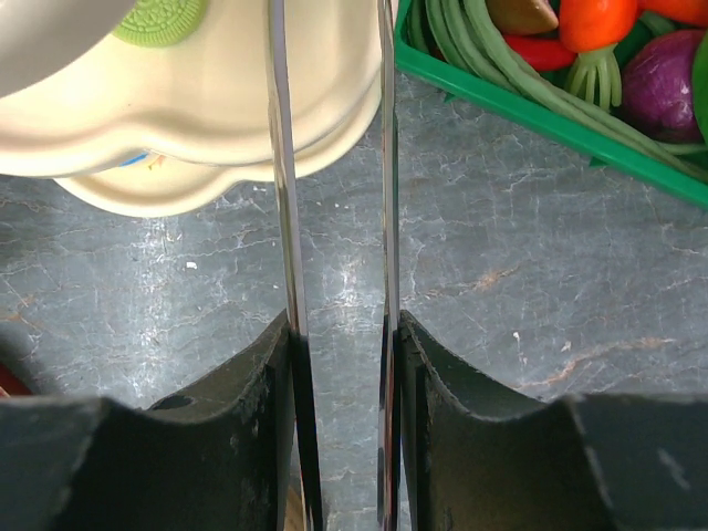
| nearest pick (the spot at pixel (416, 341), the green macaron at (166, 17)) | the spot at pixel (416, 341) |
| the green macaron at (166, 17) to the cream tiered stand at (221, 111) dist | 4.0 centimeters |
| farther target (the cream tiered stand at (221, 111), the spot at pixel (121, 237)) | the spot at pixel (121, 237) |
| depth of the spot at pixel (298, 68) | 18.0 centimeters |
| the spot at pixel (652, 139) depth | 30.3 centimeters |
